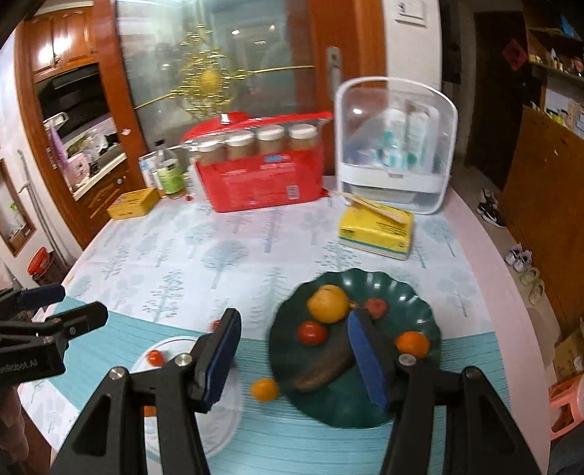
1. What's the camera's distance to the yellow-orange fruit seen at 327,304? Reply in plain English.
About 11.8 inches from the camera.
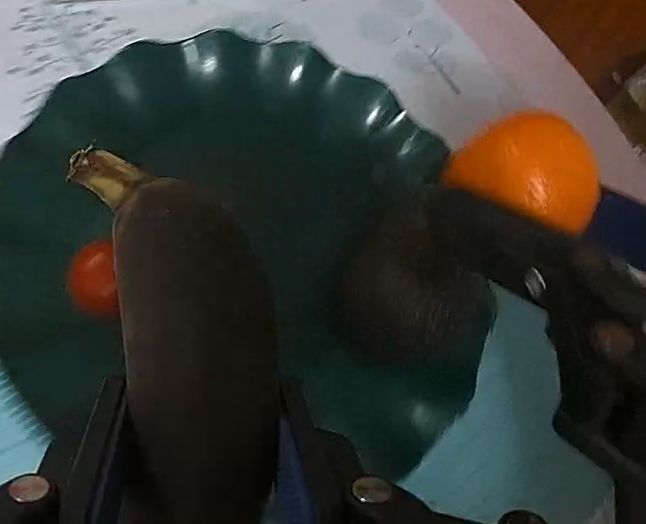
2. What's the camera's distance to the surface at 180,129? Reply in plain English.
About 9.8 inches from the camera.
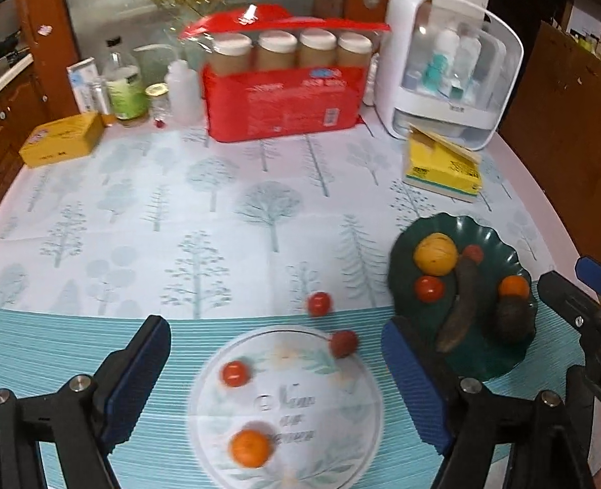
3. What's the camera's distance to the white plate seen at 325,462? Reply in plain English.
About 10.0 inches from the camera.
